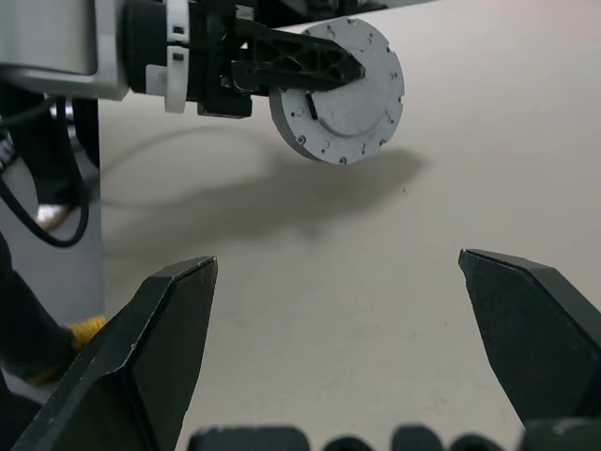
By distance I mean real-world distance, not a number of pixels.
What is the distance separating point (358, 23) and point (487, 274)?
7.73 inches

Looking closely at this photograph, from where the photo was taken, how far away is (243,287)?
20.5 centimetres

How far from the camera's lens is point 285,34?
0.662 feet

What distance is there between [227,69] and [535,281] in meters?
0.18

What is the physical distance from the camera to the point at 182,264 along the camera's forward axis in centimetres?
9.3

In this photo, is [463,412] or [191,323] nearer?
[191,323]

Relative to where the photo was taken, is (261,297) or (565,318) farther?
(261,297)

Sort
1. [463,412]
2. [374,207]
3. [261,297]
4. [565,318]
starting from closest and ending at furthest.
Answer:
[565,318] < [463,412] < [261,297] < [374,207]

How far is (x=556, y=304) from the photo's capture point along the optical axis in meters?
0.07

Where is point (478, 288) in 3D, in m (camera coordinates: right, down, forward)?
(0.046, 0.016, 0.093)

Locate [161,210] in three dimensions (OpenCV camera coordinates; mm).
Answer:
(-95, -11, 257)

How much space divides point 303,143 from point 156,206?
0.12m

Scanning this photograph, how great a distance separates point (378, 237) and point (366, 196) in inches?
1.52

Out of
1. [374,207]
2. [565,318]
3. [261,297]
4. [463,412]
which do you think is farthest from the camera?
[374,207]

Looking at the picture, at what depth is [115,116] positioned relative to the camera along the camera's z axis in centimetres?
36.3

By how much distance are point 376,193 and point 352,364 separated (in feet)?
0.41

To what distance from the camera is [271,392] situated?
0.16m

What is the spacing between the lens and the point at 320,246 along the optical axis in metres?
0.22

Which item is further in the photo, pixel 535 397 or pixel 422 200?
pixel 422 200

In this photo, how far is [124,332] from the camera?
63 mm

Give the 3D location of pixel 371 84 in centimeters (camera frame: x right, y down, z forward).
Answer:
(4.7, -9.0, 23.3)

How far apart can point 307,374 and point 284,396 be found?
1.4cm

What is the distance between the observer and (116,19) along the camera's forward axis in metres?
0.18
